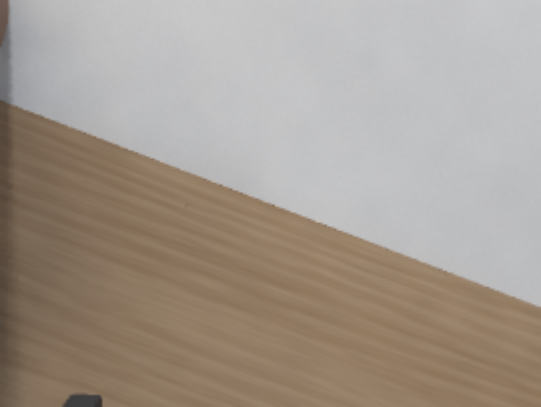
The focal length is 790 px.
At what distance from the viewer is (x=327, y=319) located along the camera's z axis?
22.5cm

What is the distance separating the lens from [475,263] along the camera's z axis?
22.5 cm

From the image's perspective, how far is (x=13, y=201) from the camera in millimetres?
218

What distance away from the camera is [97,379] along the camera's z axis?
0.739 feet
